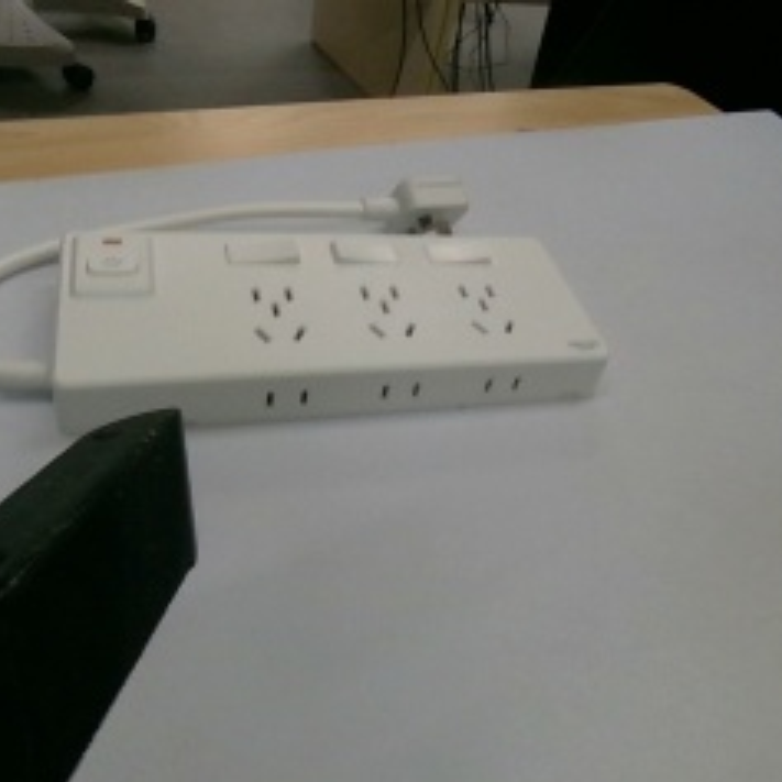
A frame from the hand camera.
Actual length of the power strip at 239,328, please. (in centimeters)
21.1 cm.

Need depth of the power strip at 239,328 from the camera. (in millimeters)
265 mm.

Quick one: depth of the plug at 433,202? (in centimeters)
34.4 cm.

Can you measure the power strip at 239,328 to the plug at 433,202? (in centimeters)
12.7 cm.

